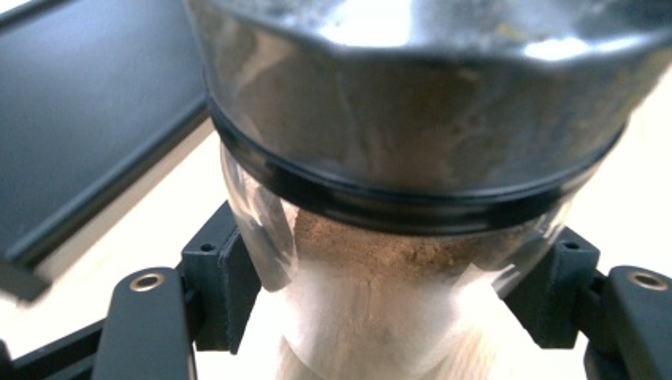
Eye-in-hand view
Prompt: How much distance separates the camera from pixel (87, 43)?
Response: Approximately 22.6 centimeters.

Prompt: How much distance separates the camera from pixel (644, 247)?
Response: Approximately 13.9 centimeters.

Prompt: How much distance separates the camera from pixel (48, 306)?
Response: Approximately 13.4 centimeters.

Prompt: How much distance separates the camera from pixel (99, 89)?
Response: Approximately 19.6 centimeters.

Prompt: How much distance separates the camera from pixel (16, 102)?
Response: Approximately 19.0 centimeters.

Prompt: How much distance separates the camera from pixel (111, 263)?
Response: Approximately 14.4 centimeters.

